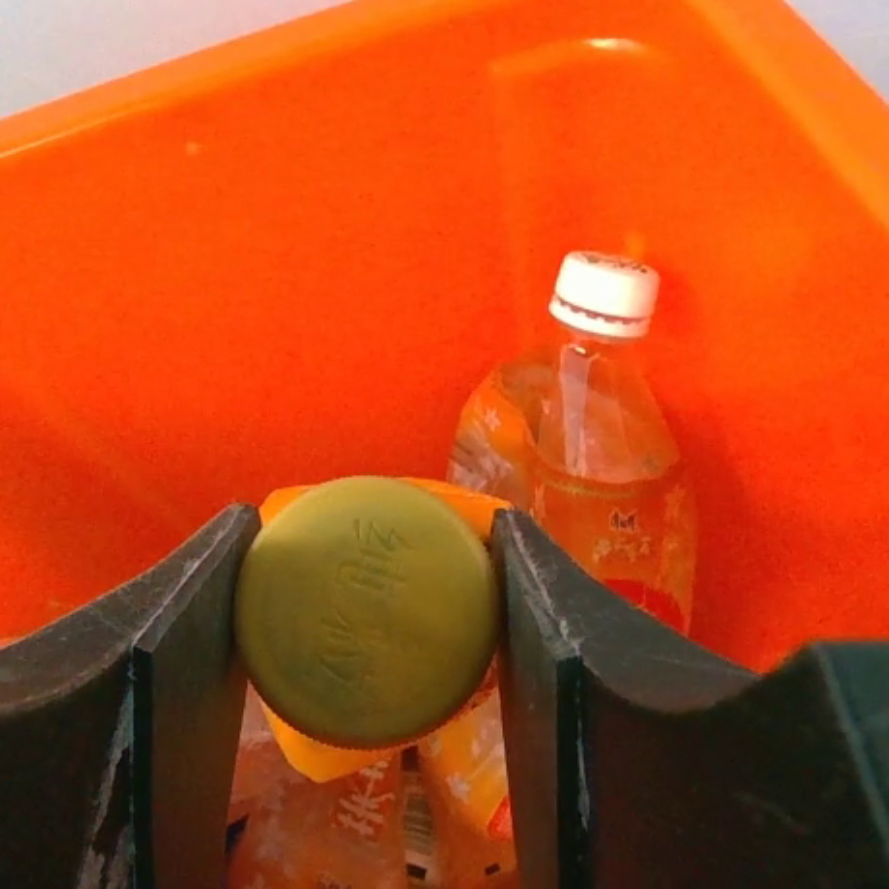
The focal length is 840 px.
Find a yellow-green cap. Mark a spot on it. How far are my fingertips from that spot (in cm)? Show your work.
Where the fingertips would meet: at (380, 527), depth ≈ 14.9 cm
Yellow-green cap: at (362, 629), depth ≈ 11.7 cm
Forward = object depth − fingertip depth = 11.7 − 14.9 = -3.2 cm
Right of the fingertips ≈ -0.1 cm
Down from the fingertips ≈ 1.0 cm
Distance = √(forward² + right² + down²) = √((-3.2)² + (-0.1)² + 1.0²) = 3.4 cm
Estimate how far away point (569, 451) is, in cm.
25.3
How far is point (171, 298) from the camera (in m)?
0.27
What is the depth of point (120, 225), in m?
0.24
